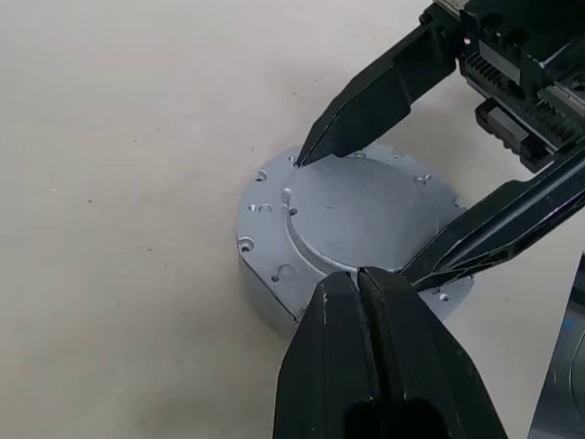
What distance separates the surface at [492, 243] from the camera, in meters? About 0.117 meters from the camera.
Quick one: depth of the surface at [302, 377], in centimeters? The depth is 6.4 centimeters.
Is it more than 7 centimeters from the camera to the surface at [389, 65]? yes
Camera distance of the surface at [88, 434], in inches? Looks like 5.1 inches.
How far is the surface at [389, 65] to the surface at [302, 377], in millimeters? approx 123 millimeters
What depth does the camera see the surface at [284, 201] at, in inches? About 6.1 inches from the camera.
